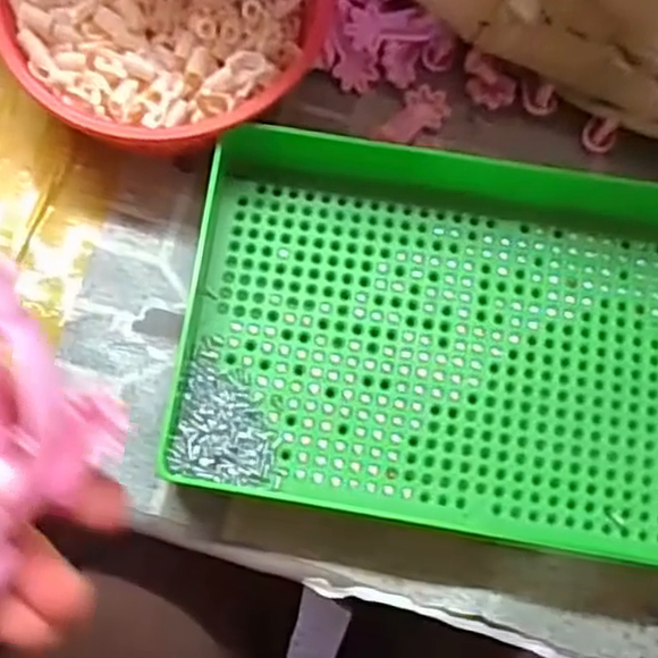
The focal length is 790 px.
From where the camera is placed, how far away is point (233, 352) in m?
0.32

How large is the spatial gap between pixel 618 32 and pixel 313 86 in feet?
0.41

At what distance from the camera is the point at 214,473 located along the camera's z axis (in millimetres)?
297

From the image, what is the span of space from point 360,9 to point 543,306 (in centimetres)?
15.1

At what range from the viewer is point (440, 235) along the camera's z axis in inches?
13.76

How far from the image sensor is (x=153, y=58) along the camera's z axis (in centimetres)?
32.2

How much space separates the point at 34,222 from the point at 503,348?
0.21 meters

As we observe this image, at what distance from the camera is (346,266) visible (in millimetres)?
340

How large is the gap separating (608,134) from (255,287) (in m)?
0.17

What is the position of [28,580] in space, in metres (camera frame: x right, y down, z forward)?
(-0.081, 0.068, 0.200)

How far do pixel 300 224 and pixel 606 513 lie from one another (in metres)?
0.17

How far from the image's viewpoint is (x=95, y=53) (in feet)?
1.03

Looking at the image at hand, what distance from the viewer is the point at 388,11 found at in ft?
1.21

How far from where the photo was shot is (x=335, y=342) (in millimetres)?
329

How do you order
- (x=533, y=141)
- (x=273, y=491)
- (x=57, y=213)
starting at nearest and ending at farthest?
(x=273, y=491)
(x=57, y=213)
(x=533, y=141)

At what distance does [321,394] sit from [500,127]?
0.15 m

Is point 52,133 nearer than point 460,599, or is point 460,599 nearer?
point 460,599

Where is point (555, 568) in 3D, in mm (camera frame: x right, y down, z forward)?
(88, 95, 323)

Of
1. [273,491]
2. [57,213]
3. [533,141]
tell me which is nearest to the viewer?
[273,491]

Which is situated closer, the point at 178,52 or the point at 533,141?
the point at 178,52

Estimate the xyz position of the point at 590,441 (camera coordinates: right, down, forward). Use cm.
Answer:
(10.1, 4.6, 33.0)

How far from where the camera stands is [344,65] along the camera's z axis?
0.37 metres

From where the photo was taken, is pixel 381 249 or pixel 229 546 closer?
pixel 229 546
